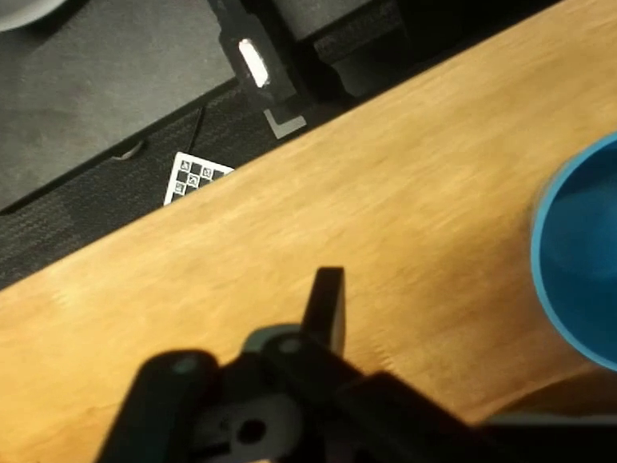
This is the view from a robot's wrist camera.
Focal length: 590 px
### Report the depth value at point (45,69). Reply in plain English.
It's roughly 29.4 cm from the lens.

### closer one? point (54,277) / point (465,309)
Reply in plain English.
Pretty sure it's point (465,309).

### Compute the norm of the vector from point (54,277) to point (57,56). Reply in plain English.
Straight line: 10.5 cm.

